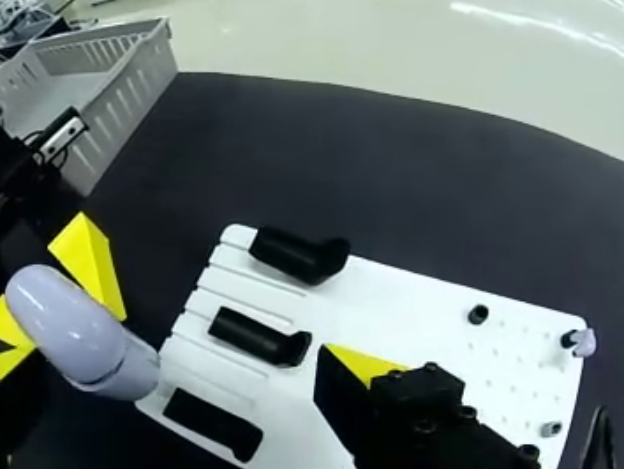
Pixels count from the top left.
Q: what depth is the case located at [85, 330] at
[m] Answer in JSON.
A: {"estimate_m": 0.089}
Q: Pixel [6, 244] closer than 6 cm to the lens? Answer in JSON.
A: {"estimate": false}
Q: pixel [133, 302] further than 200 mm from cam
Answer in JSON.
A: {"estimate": true}
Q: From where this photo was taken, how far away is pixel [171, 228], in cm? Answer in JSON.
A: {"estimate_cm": 29.9}
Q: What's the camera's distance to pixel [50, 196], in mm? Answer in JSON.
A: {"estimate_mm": 149}
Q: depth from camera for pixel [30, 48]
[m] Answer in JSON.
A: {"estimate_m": 0.450}
